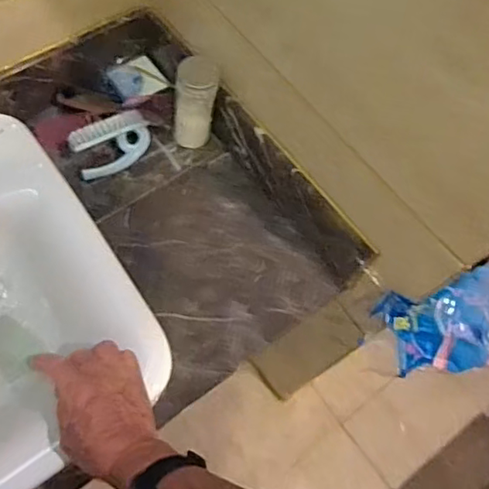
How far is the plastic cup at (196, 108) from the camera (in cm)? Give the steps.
Edge pixels: (199, 55), (189, 150)
Real size parallel to the image plane ≈ 14.4 cm
Size in pixels = sqrt((199 - 189)^2 + (150 - 55)^2) = 96 px
Focal length ≈ 590 px
Depth = focal length * real size / size in pixels = 590 * 14.4 / 96 = 88.5 cm
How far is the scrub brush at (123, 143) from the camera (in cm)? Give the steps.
Edge pixels: (72, 152), (148, 121)
Real size parallel to the image plane ≈ 12.7 cm
Size in pixels = sqrt((148 - 72)^2 + (152 - 121)^2) = 82 px
Depth = focal length * real size / size in pixels = 590 * 12.7 / 82 = 91.4 cm
